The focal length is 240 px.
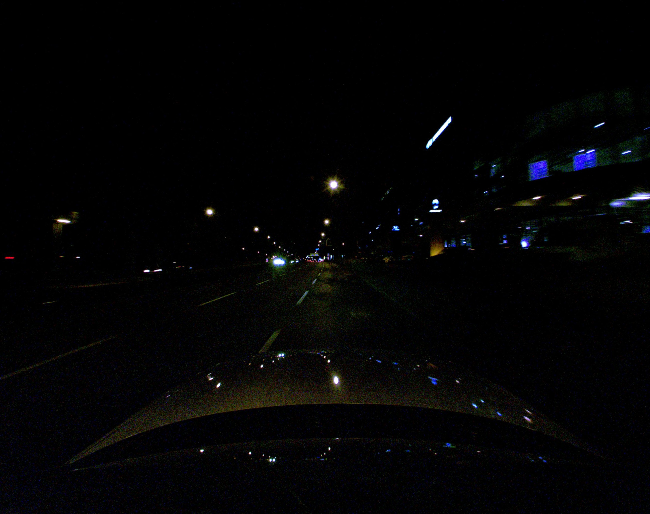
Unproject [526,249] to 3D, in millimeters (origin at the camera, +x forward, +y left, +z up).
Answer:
(11444, -9291, 275)

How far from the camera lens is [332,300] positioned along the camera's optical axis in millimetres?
8624

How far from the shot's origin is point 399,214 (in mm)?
21913

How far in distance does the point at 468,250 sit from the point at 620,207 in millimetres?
20177

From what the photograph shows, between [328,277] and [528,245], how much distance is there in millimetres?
11791

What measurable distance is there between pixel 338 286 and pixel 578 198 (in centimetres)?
2461

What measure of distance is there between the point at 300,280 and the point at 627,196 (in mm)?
29515

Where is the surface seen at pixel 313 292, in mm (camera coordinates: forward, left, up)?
(10536, 692, -1576)

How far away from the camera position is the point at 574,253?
10075 millimetres

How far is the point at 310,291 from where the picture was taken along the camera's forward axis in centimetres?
1109

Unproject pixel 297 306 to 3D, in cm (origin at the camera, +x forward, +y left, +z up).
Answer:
(762, 100, -157)

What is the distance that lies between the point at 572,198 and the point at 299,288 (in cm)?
2569

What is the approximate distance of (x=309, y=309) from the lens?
711 centimetres

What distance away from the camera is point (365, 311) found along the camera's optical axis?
6687mm

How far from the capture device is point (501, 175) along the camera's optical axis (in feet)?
16.4

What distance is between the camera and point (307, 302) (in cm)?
820

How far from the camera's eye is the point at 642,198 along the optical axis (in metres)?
22.4
